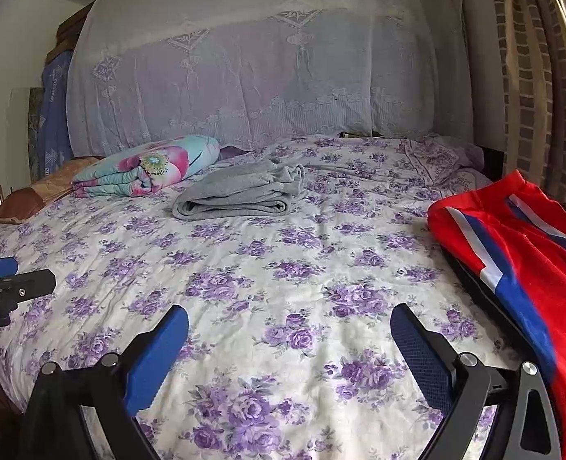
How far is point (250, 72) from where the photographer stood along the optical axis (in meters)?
0.840

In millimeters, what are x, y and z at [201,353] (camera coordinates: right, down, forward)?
(-69, 102, 186)

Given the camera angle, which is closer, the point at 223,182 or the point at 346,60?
the point at 223,182

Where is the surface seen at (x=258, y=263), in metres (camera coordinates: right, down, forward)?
(-0.032, 0.043, 0.324)

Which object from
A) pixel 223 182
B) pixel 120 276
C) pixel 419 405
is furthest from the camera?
pixel 223 182

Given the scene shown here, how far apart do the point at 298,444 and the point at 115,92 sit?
1355 mm

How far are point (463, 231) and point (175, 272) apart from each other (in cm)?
41.8

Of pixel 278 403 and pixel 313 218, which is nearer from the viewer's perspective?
pixel 278 403

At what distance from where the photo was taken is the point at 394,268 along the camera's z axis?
30.5 centimetres

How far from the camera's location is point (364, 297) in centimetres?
25.7

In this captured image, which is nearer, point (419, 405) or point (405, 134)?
point (419, 405)

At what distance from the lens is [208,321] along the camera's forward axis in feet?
0.732

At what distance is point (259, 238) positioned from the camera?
0.391m

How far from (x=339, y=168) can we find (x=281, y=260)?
0.511 m

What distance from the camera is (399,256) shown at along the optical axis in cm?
33.3

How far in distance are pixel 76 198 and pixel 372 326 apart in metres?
0.936

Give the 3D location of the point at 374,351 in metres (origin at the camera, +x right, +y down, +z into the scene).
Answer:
(0.077, 0.102, 0.186)

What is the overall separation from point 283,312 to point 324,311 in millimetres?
41

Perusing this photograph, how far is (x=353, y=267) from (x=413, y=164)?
613 mm

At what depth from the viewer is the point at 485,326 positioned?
18.0 centimetres

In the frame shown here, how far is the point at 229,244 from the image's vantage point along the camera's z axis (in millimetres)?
376

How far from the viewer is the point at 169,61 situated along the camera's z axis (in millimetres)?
825

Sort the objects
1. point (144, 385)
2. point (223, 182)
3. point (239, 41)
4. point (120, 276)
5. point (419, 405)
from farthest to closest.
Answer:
point (239, 41), point (223, 182), point (120, 276), point (419, 405), point (144, 385)
